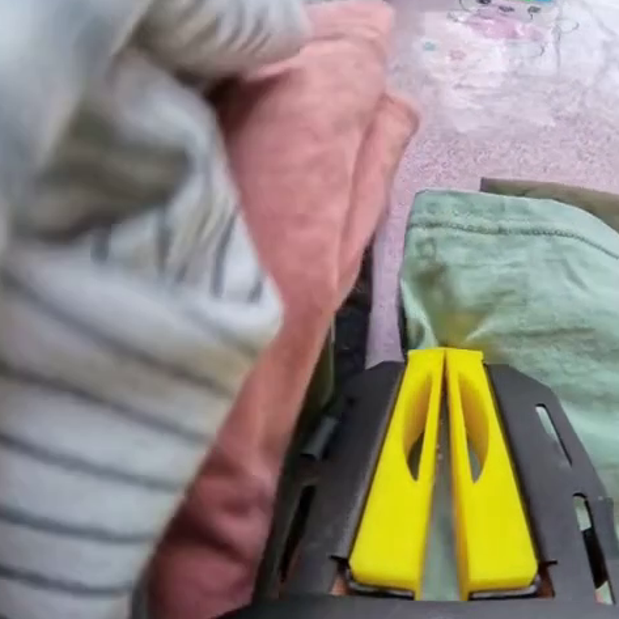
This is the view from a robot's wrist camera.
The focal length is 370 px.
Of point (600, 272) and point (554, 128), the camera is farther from point (554, 128).
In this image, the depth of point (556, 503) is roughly 5.5 cm.
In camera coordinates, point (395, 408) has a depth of 9.2 cm.
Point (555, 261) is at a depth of 13.1 cm.
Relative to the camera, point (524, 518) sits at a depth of 5.6 cm.
